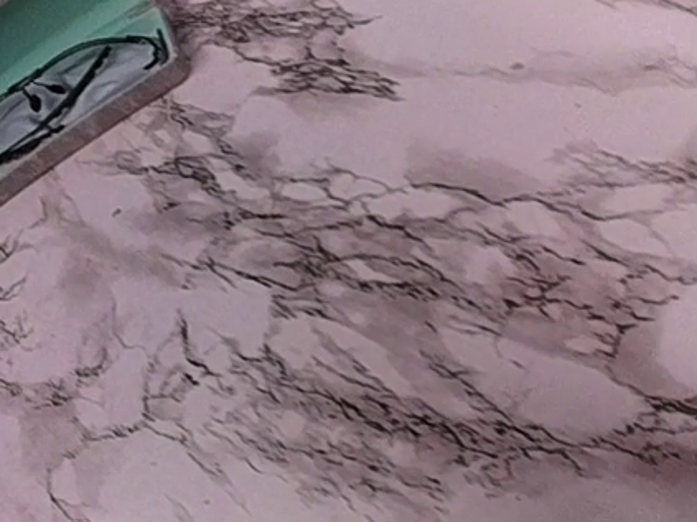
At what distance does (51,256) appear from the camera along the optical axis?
26.3 cm

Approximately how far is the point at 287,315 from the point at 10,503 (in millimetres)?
159

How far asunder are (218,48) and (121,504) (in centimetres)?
23.5

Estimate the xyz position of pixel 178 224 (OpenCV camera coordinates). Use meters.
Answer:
(-0.076, -0.017, 0.248)

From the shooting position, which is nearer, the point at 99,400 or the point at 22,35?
the point at 99,400

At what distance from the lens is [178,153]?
26.7cm

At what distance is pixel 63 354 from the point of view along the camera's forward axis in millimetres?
237

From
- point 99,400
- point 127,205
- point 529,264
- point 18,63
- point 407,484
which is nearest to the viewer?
point 407,484

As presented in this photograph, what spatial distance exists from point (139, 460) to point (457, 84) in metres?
0.208

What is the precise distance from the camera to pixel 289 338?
212 mm

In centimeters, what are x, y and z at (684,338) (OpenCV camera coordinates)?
(11.8, 2.5, 17.5)

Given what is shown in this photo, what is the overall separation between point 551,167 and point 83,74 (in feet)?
0.842

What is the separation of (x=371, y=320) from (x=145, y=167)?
0.144m

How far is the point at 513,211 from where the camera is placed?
211 millimetres

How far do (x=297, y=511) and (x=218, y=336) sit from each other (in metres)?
0.076

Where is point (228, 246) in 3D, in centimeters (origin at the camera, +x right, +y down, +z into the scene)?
(-5.1, -0.6, 23.7)

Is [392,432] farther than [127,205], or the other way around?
[127,205]

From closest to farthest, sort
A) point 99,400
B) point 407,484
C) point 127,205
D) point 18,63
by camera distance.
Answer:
point 407,484 < point 99,400 < point 127,205 < point 18,63

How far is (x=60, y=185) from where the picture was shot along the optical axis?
0.930ft

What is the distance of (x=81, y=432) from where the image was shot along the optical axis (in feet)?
0.715

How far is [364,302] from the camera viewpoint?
0.211 m

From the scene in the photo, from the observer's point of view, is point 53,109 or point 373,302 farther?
point 53,109

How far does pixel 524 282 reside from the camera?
199 mm
